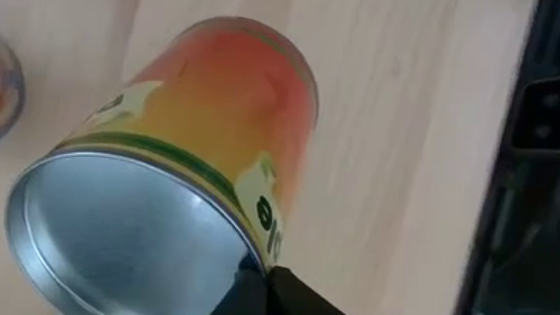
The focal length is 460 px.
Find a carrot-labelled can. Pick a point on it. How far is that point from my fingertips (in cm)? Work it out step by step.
Where the fingertips would meet: at (262, 286), depth ≈ 11.0 cm
Carrot-labelled can: at (150, 203), depth ≈ 11.9 cm
Ahead = object depth - fingertip depth = 11.9 - 11.0 = 0.9 cm
Right of the fingertips ≈ -2.8 cm
Down from the fingertips ≈ -2.0 cm
Total distance = sqrt(ahead^2 + right^2 + down^2) = sqrt(0.9^2 + (-2.8)^2 + (-2.0)^2) = 3.6 cm
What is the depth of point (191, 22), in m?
0.216
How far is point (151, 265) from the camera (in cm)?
12.6
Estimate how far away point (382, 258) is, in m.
0.239
